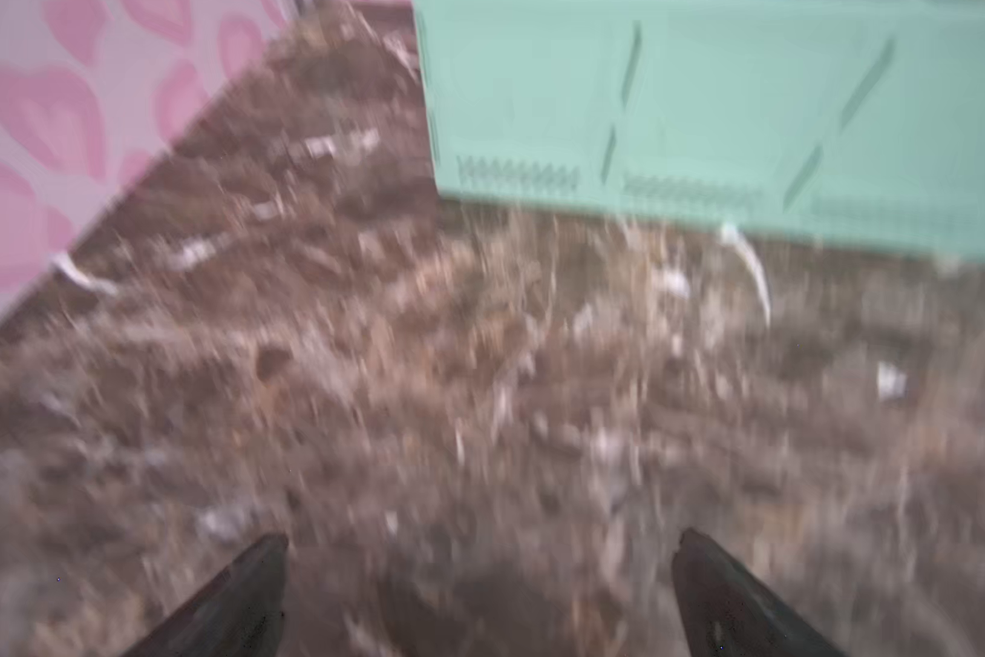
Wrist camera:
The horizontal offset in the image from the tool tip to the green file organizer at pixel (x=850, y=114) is fourteen centimetres right.
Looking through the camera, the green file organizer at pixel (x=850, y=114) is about fifteen centimetres away.
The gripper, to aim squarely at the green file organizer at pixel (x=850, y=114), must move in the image up.
